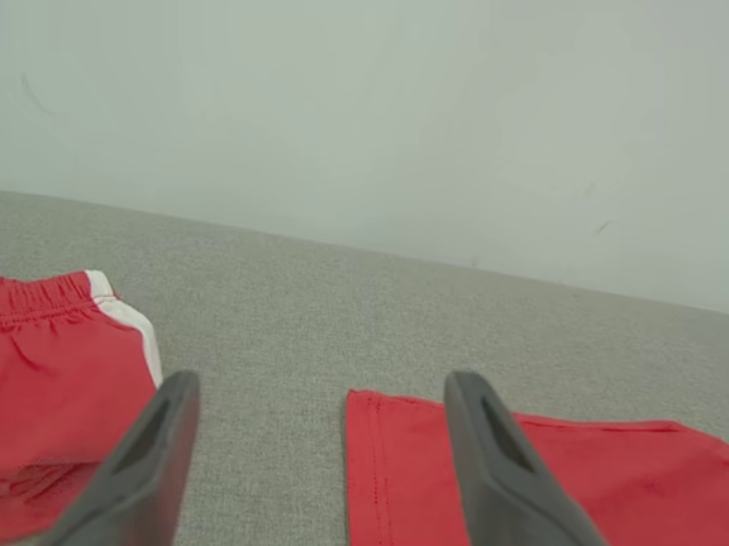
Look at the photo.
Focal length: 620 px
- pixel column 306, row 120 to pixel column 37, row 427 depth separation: 15 in
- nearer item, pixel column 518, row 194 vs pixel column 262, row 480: pixel column 262, row 480
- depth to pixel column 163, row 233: 16 in
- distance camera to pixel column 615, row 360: 16 in
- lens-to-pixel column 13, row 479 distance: 7 in
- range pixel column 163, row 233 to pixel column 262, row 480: 9 in
